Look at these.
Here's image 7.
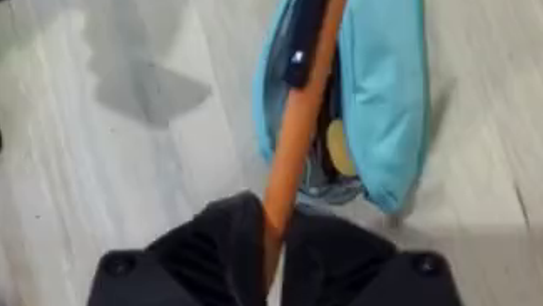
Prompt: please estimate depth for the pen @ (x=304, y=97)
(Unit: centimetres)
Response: 18.6

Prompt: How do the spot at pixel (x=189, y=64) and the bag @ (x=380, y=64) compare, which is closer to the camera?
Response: bag @ (x=380, y=64)

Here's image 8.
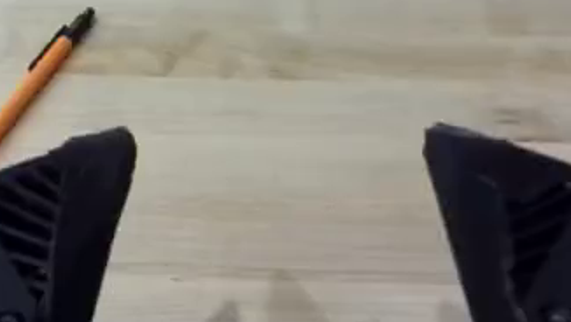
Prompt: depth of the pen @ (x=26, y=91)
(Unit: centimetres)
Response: 39.1

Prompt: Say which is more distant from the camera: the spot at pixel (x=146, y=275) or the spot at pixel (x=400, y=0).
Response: spot at pixel (x=400, y=0)

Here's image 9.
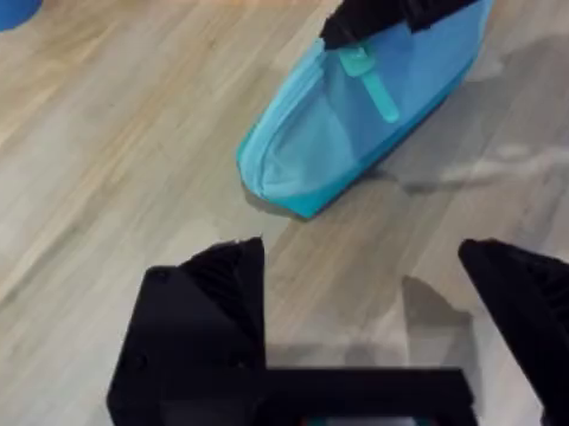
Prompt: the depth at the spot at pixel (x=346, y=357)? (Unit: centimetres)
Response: 28.9

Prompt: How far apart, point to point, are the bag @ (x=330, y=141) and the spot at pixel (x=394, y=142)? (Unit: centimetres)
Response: 7.2

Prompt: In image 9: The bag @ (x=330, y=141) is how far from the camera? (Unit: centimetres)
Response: 28.7

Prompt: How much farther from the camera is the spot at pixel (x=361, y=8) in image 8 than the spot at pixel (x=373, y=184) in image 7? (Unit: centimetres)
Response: 8.8

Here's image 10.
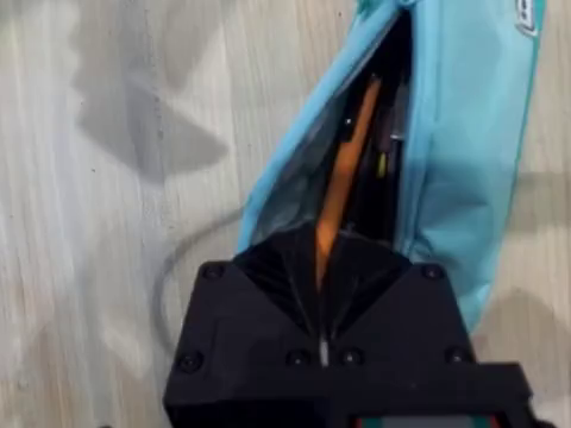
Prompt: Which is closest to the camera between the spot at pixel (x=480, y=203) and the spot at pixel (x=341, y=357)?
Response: spot at pixel (x=341, y=357)

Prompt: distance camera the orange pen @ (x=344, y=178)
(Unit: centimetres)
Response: 19.2

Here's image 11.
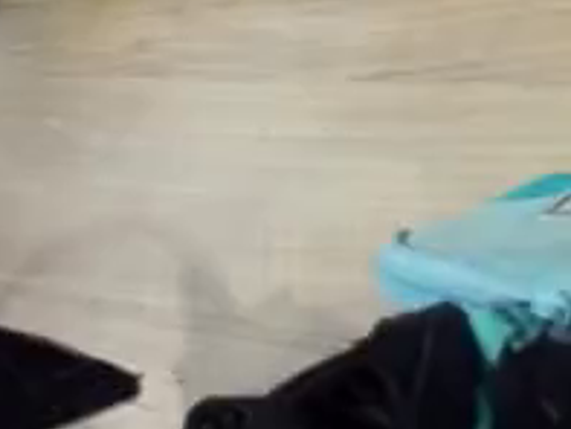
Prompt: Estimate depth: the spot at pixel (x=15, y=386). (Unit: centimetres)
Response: 27.4

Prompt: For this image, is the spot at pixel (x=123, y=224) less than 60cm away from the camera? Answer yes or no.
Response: Yes

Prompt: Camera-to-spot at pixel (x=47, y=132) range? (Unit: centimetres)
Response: 48.7

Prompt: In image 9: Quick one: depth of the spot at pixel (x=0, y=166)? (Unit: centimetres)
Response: 33.4

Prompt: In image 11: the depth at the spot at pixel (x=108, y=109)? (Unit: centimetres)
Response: 46.4

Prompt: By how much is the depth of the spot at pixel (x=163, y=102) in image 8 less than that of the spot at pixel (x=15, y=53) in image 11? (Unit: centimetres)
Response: 11.1

